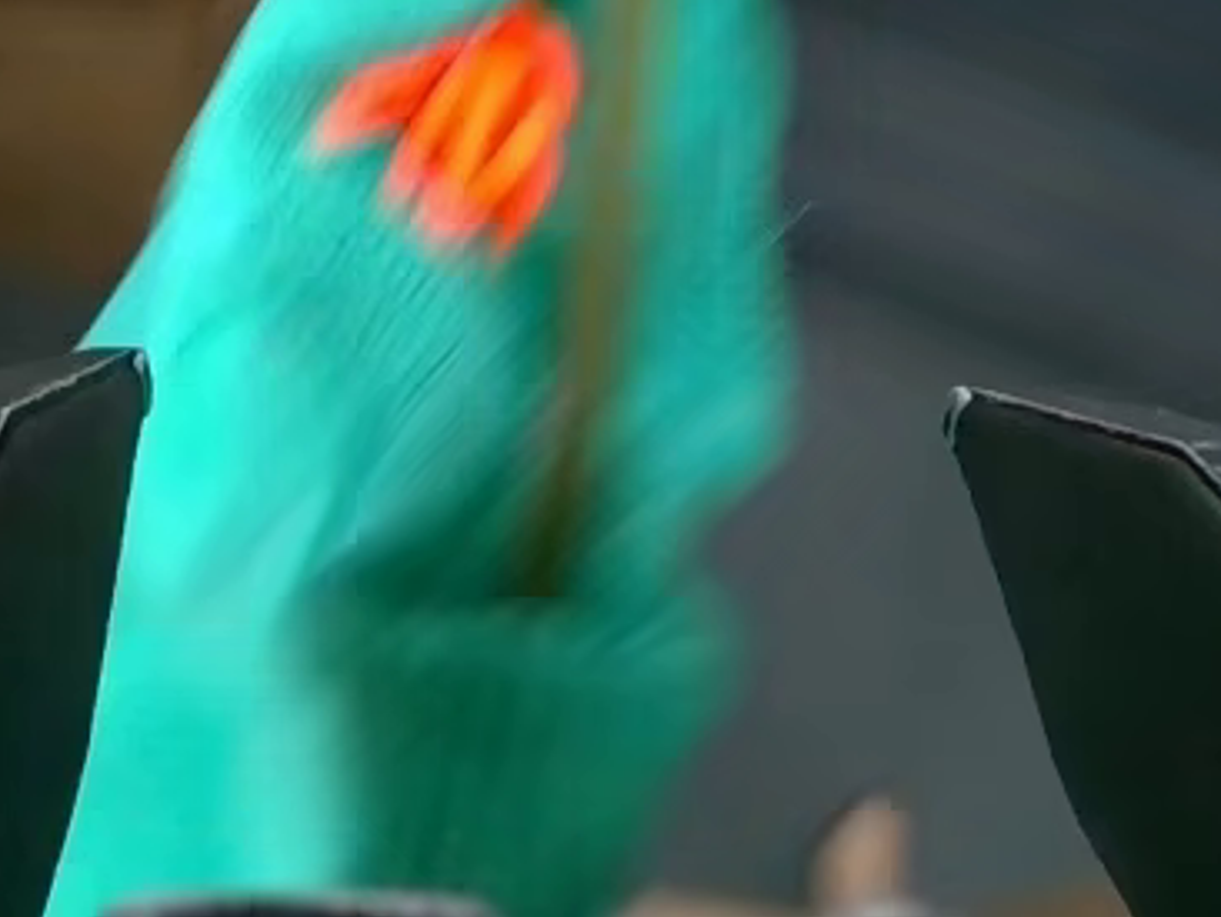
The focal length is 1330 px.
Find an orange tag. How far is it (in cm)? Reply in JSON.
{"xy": [465, 115], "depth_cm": 12.7}
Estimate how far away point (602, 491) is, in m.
0.109
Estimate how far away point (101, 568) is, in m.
0.092
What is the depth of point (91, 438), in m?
0.090
